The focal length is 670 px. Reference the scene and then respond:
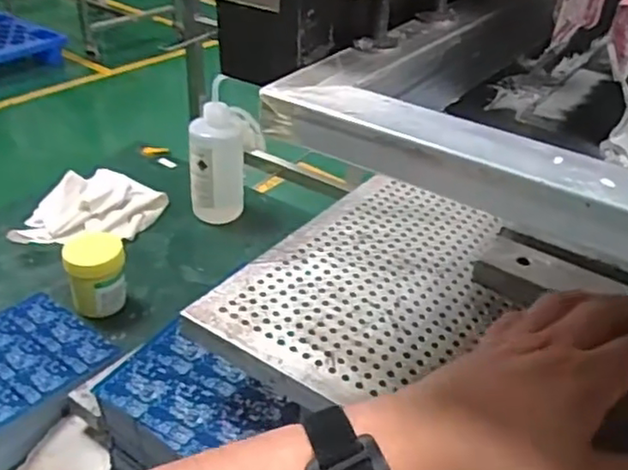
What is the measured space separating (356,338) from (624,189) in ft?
0.791

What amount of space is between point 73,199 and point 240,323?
0.581 m

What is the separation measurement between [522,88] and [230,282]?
241 millimetres

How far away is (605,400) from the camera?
327mm

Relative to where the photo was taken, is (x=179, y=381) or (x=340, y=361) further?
(x=179, y=381)

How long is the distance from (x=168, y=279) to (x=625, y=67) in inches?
26.16

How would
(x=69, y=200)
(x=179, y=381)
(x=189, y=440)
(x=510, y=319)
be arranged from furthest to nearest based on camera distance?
(x=69, y=200) → (x=179, y=381) → (x=189, y=440) → (x=510, y=319)

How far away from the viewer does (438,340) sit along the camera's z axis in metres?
0.437

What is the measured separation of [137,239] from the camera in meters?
0.901

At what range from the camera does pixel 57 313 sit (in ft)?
2.255

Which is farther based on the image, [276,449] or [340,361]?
[340,361]

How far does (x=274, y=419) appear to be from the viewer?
1.548 feet

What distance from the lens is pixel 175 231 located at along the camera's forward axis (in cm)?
92.8

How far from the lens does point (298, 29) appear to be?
31.1 centimetres

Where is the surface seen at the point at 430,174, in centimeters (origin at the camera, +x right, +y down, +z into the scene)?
(4.4, -2.3, 25.0)

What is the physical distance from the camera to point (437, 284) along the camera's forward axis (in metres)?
0.487

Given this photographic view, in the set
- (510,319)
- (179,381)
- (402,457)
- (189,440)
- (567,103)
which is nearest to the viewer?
(402,457)

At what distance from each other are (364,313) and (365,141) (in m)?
0.219

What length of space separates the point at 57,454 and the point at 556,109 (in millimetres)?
512

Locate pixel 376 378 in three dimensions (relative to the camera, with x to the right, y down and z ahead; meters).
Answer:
(0.038, 0.088, 0.408)

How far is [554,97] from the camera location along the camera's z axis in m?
0.342

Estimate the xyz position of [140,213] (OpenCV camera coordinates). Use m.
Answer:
(-0.242, -0.029, 0.925)

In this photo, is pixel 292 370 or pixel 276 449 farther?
pixel 292 370
